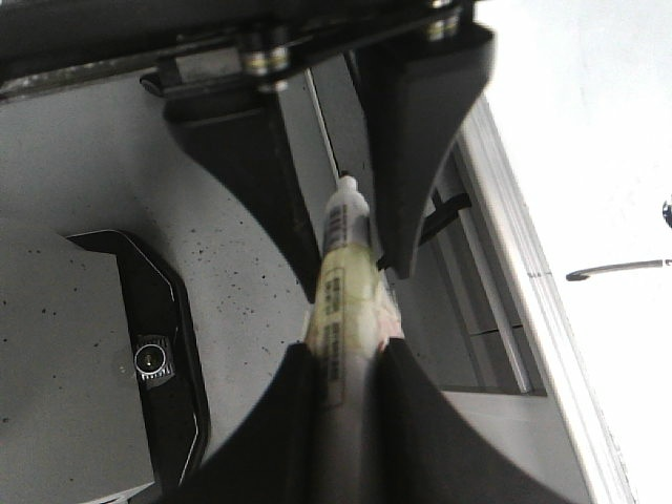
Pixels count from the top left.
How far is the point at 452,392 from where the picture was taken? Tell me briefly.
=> The distance from the camera to the point at 452,392 is 509 mm.
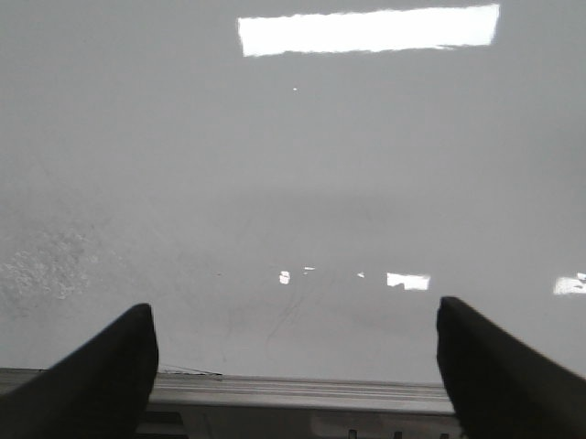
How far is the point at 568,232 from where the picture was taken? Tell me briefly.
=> The distance from the camera to the point at 568,232 is 293 mm.
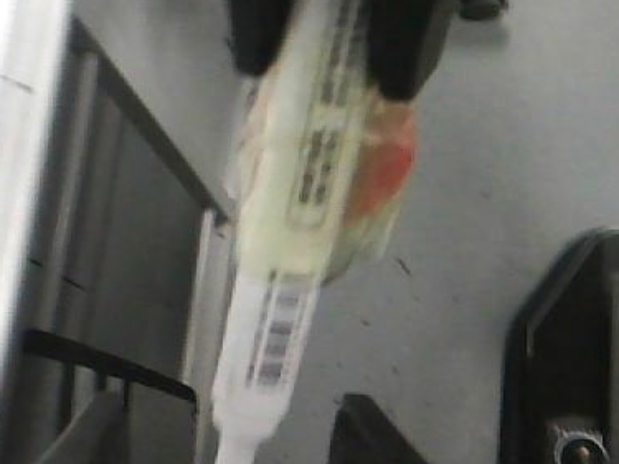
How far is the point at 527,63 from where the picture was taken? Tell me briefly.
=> The distance from the camera to the point at 527,63 is 1176 mm.
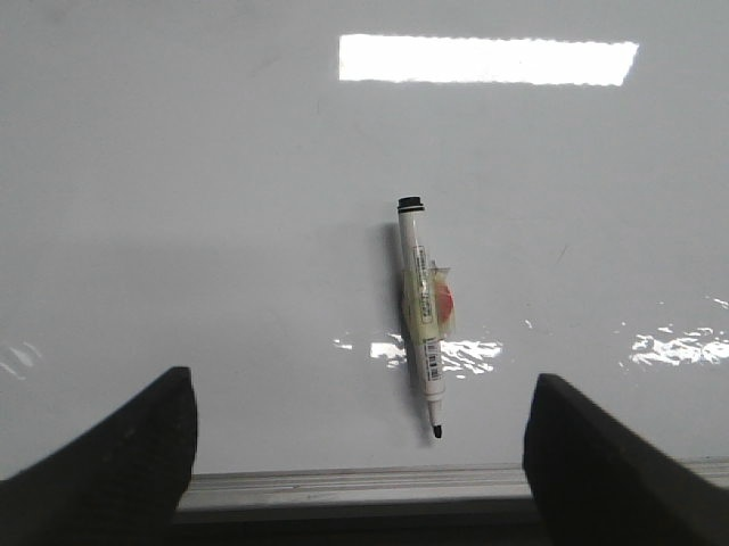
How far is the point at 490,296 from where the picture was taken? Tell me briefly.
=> The distance from the camera to the point at 490,296 is 345 mm.
